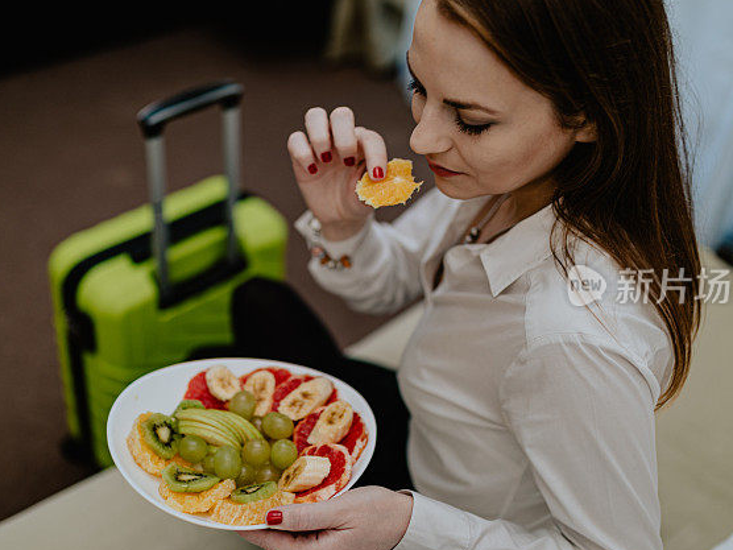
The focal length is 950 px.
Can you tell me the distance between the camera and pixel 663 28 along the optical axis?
3.45 ft

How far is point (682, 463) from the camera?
5.64 ft

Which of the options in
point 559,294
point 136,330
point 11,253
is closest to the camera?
point 559,294

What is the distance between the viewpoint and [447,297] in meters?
1.32

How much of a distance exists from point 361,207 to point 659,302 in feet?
1.46

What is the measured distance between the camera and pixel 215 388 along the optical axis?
1.28 m

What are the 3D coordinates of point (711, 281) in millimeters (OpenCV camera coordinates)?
(733, 14, 2049)

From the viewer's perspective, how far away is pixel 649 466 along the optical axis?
3.54 feet

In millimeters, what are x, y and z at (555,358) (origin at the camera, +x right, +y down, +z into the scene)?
(209, 92, 1058)

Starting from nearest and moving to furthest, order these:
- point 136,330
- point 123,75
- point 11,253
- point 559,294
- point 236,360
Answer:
point 559,294 → point 236,360 → point 136,330 → point 11,253 → point 123,75

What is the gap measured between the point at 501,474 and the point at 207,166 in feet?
6.31

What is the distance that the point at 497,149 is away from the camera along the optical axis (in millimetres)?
1057

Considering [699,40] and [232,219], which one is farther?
[699,40]

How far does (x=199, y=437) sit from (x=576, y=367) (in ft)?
1.57

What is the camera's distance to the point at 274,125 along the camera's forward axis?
3.15m

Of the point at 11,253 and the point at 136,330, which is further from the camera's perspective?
the point at 11,253

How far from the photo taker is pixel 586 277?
1134mm

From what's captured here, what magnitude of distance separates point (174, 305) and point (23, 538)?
53 centimetres

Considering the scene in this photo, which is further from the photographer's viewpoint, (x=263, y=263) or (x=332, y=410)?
(x=263, y=263)

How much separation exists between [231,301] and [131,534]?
0.49 meters

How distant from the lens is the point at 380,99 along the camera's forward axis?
3.38 metres

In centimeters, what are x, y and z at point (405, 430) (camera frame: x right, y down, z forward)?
(6, 25, 155)

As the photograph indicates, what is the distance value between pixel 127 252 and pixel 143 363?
21cm
